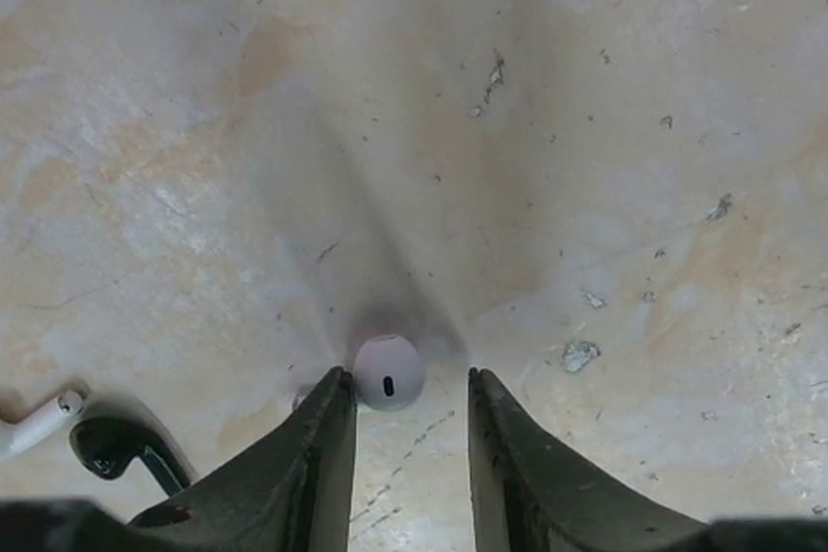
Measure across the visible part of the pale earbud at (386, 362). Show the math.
Actual span ≈ 1.6 cm
Endpoints: (379, 335), (398, 409)
Span in pixels = √((398 − 379)² + (409 − 335)²) = 76 px
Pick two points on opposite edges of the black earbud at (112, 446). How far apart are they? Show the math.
Actual span ≈ 2.6 cm
Endpoints: (70, 436), (178, 463)
Span in pixels = √((178 − 70)² + (463 − 436)²) = 111 px
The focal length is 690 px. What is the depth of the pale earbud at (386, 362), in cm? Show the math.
Depth = focal length × actual span ÷ span in pixels = 690 × 1.6 ÷ 76 = 14.5 cm
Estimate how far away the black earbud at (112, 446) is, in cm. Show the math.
Depth = focal length × actual span ÷ span in pixels = 690 × 2.6 ÷ 111 = 16.2 cm
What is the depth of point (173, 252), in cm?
13.9
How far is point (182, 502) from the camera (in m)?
0.080
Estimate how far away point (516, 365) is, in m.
0.156
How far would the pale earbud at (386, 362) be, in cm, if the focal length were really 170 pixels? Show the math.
Depth = focal length × actual span ÷ span in pixels = 170 × 1.6 ÷ 76 = 3.6 cm
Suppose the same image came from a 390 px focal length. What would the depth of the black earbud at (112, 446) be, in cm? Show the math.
Depth = focal length × actual span ÷ span in pixels = 390 × 2.6 ÷ 111 = 9.1 cm
